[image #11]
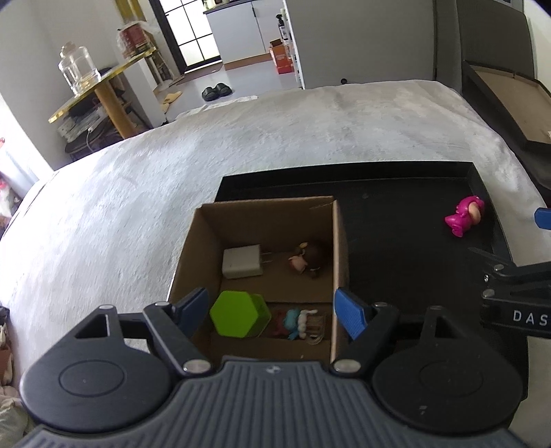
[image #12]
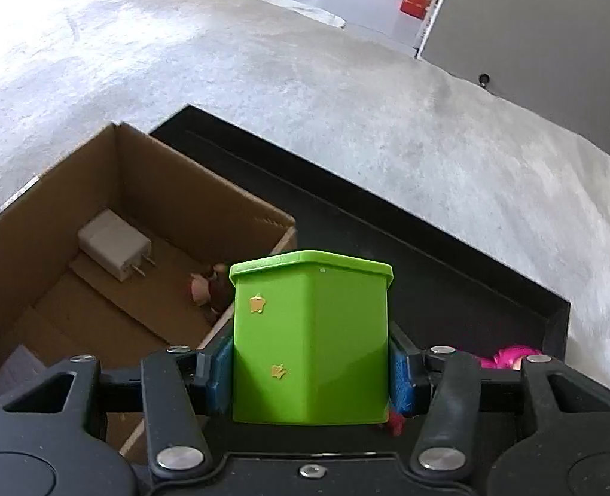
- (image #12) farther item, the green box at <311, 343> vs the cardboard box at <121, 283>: the cardboard box
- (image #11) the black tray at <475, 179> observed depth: 28 centimetres
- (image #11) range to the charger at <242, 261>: 29 centimetres
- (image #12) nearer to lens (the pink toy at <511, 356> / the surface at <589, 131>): the pink toy at <511, 356>
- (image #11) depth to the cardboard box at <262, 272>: 29 centimetres
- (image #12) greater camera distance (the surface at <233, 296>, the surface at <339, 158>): the surface at <339, 158>
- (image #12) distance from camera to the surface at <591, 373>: 33 centimetres
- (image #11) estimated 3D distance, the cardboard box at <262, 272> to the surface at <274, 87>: 177 centimetres
